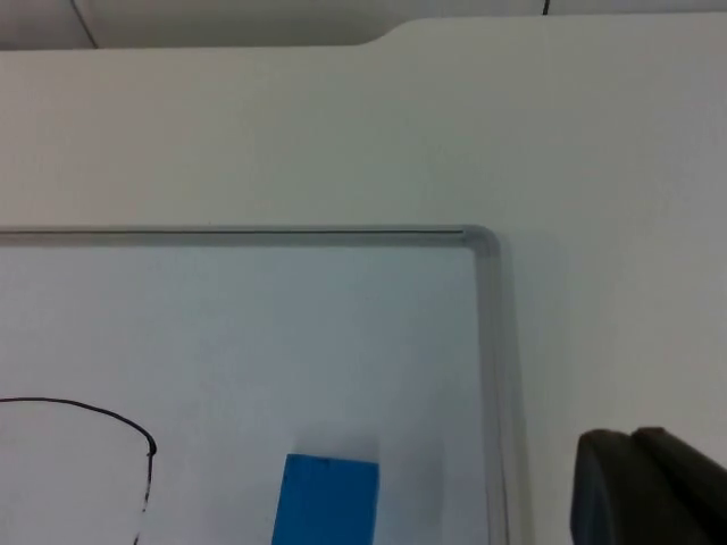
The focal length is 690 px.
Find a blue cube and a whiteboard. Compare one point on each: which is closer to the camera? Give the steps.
Blue cube: pixel (326, 505), depth ≈ 35.3 cm
Whiteboard: pixel (253, 354), depth ≈ 45.1 cm
Compare the depths: 35.3 < 45.1
Closer to the camera: blue cube
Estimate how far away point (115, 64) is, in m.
0.59
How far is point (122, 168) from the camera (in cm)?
53.5
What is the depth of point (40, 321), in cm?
47.2
